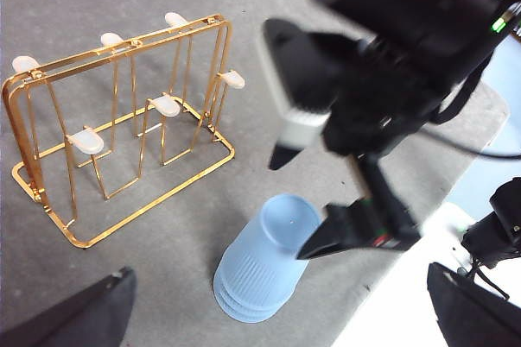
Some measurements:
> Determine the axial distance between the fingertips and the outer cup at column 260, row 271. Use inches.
It's 7.6 inches.
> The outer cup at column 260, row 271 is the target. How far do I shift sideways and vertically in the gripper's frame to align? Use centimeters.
The gripper should go 2.1 centimeters left and 12.6 centimeters down.
